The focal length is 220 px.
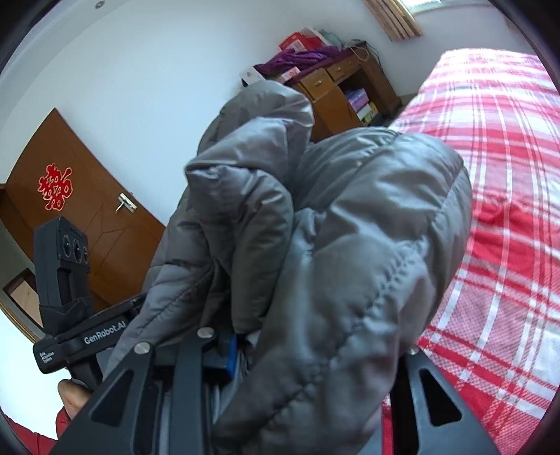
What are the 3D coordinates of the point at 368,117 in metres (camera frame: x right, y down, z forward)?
(0.809, -1.028, 1.499)

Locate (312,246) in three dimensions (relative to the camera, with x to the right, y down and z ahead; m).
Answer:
(0.015, 0.004, 0.081)

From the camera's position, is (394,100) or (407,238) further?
(394,100)

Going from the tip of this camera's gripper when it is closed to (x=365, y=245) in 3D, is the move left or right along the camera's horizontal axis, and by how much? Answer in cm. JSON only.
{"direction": "right", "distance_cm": 2.9}

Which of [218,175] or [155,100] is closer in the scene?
[218,175]

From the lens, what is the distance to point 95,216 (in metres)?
1.04

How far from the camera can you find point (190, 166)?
3.20 inches

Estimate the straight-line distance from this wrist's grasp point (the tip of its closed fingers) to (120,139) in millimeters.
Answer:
1686

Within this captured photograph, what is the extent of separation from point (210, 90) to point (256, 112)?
5.701 feet

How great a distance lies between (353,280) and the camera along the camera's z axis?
63mm

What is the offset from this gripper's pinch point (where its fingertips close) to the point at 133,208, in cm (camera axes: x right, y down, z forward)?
(-93.3, -23.0, 106.8)

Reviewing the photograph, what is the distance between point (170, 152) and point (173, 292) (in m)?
1.59

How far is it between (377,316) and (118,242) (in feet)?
5.01

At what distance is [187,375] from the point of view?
0.184 feet

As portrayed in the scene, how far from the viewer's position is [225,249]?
0.299 feet

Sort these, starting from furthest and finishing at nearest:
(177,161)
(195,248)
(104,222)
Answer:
(177,161), (104,222), (195,248)

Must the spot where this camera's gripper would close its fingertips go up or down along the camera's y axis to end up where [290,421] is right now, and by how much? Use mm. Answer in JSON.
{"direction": "down", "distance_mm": 22}

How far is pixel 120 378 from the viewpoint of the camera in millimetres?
45

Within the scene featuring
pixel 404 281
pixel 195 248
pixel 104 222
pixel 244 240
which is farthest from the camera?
pixel 104 222

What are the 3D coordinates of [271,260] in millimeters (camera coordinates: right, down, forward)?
(-1, 9, 83)

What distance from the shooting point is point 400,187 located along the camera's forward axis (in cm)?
7.3

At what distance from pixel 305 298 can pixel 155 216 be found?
162.0 cm

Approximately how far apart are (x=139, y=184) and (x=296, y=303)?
64.22 inches

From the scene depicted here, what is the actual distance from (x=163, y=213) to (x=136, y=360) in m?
1.60

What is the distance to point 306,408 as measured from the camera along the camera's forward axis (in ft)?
0.17

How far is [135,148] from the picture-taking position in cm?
122.5

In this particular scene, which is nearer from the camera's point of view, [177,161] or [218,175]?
[218,175]
